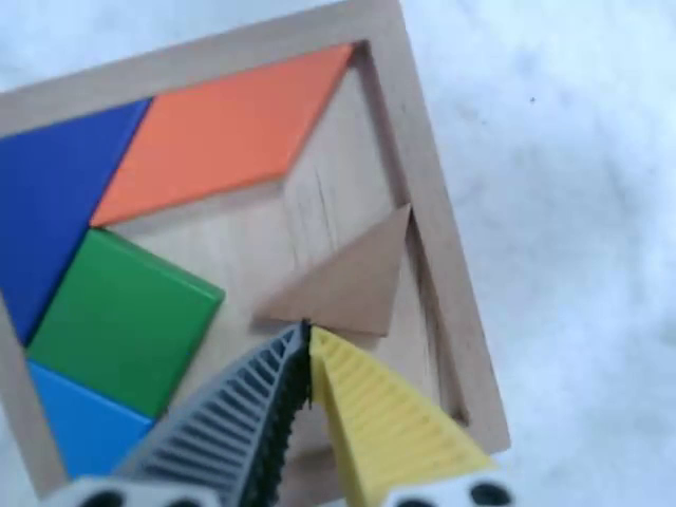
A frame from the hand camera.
the green square how wide
A) 1.3 cm
B) 2.2 cm
C) 3.6 cm
D) 0.8 cm
C
How far does the brown triangle lie from the point of view of this shot?
A) 51.1 cm
B) 12.9 cm
C) 25.6 cm
B
